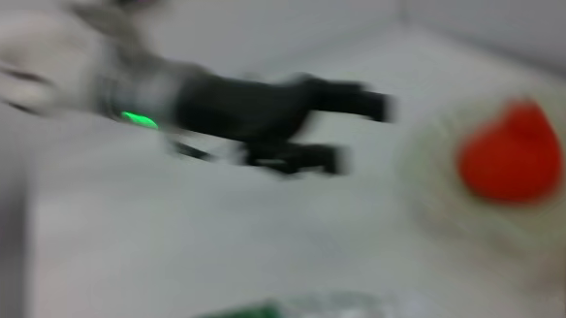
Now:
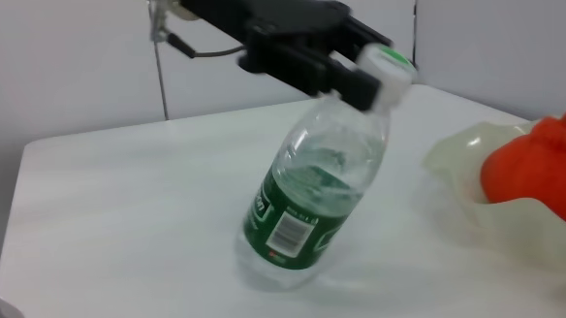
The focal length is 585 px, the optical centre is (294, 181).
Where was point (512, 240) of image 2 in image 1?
[486, 235]
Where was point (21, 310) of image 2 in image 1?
out of view
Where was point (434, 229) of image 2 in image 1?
[417, 220]
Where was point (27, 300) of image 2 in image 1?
out of view
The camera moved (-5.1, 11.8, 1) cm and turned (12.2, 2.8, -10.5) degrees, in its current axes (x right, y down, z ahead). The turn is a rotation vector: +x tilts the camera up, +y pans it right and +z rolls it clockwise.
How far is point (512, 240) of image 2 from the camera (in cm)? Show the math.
Same point in image 1: (486, 235)
Lens distortion: small
With the camera's turn undone = (486, 235) rotated by (-12.2, -2.8, 10.5) degrees = (438, 396)
Shift in y = 396 - 240 = 156 px
Pixels from centre = 396 - 181 = 215 px
Depth = (focal length · move down - pixels from centre · move ahead) / shift = (585 · 11.8 - 215 · 1) / 156 = (6903 - 215) / 156 = 6688 / 156 = 42.9 cm
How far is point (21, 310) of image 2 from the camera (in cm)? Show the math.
Same point in image 1: out of view, so can't triangulate
Estimated depth ≈ 40.6 cm
